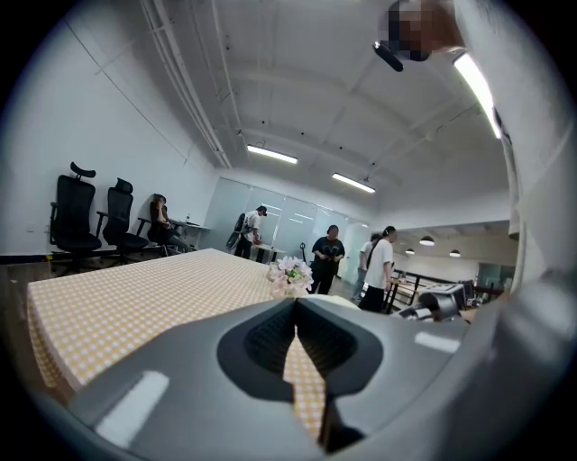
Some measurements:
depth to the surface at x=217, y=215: 3.6 meters
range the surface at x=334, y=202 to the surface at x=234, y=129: 3.7 meters
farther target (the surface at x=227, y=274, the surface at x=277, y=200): the surface at x=277, y=200
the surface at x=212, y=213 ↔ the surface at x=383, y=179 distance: 5.1 meters
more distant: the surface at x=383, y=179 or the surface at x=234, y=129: the surface at x=383, y=179
